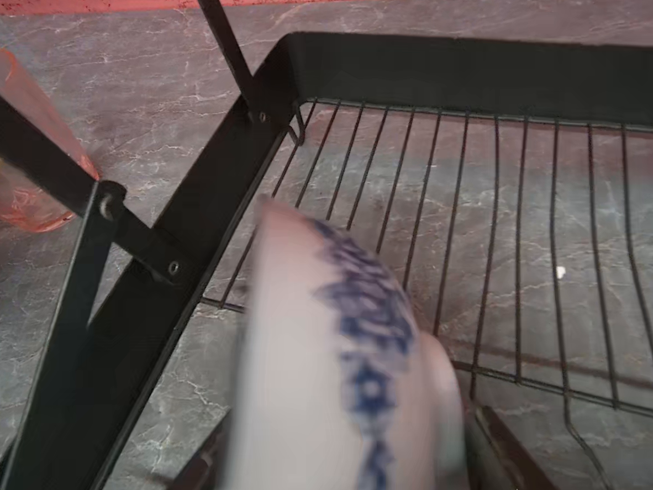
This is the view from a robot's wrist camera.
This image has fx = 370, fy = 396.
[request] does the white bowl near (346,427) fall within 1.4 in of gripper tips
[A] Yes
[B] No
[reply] [B] No
